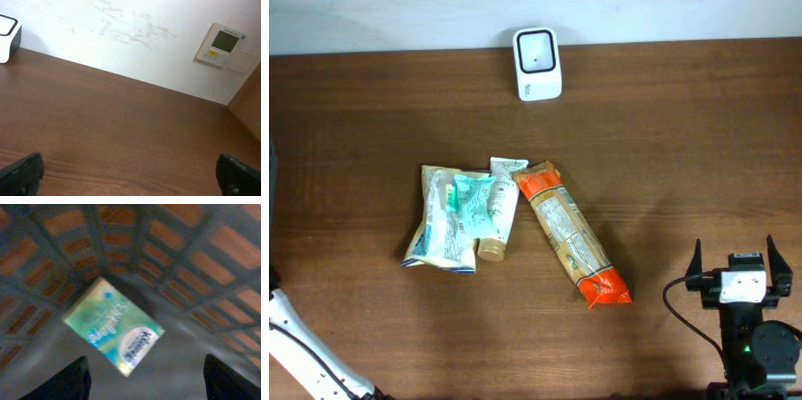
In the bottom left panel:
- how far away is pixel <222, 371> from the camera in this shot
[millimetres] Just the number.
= 72
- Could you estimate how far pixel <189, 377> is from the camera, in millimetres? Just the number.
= 173
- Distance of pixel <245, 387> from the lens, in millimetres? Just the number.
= 61
